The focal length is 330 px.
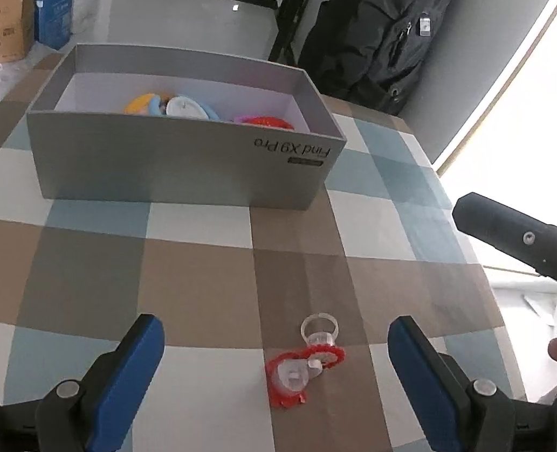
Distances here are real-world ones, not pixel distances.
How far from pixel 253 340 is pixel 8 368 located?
0.125m

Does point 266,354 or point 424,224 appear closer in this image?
point 266,354

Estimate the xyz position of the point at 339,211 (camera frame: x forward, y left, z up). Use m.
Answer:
(0.243, -0.045, 0.010)

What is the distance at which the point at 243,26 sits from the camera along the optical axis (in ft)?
5.385

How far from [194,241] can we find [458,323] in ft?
0.628

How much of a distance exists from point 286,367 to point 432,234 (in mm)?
187

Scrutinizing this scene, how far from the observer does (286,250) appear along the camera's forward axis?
0.204 metres

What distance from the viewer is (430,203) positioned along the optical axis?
294 mm

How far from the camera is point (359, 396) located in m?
0.156

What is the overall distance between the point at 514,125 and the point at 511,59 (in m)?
0.118

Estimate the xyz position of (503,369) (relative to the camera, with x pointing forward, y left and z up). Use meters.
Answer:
(0.196, -0.175, -0.109)

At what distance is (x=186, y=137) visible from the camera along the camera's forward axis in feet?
0.533

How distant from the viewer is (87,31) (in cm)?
115.1

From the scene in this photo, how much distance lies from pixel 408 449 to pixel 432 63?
55.4cm

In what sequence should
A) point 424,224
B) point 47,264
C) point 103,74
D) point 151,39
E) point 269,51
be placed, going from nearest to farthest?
point 47,264 → point 103,74 → point 424,224 → point 151,39 → point 269,51

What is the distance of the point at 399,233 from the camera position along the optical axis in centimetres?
25.0

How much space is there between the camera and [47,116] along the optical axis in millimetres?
128

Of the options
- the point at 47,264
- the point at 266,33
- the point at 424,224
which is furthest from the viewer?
the point at 266,33

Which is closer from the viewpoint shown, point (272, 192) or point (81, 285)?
point (81, 285)

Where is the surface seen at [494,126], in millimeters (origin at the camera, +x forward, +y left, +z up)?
(409, -326, 153)

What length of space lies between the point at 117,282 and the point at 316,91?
0.180 metres

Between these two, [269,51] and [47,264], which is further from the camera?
[269,51]

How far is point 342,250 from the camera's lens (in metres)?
0.220
